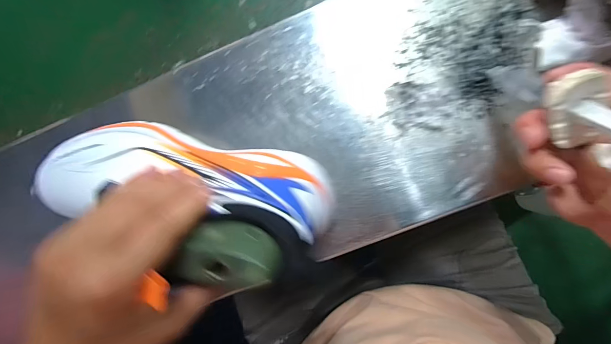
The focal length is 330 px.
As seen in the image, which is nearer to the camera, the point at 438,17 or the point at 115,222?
the point at 115,222

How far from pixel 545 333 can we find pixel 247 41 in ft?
1.615

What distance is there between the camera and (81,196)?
0.929 ft

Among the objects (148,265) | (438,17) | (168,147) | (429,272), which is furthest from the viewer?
(429,272)

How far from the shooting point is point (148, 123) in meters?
0.294

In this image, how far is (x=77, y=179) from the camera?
0.908ft

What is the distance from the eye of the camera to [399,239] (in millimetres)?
476

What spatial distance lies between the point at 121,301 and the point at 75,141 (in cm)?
17.9

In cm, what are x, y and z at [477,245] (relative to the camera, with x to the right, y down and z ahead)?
(24.1, 10.3, 45.2)

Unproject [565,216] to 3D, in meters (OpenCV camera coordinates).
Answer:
(0.172, 0.029, 0.211)

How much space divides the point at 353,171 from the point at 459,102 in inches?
4.60

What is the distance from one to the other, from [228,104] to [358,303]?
29.7 centimetres

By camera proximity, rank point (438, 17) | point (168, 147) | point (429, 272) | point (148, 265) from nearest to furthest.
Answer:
point (148, 265)
point (168, 147)
point (438, 17)
point (429, 272)

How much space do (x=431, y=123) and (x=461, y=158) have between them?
4.6 centimetres

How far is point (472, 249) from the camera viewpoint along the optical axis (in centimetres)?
44.9

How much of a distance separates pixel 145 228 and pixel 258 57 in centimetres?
20.8

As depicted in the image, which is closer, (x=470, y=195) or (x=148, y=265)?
(x=148, y=265)

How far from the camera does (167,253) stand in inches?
7.56

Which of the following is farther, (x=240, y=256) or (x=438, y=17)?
(x=438, y=17)

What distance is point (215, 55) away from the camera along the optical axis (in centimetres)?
33.4

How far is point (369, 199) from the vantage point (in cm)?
31.6

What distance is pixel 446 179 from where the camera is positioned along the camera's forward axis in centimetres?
30.9

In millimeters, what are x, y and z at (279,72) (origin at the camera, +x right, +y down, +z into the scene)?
(-26, -99, 326)
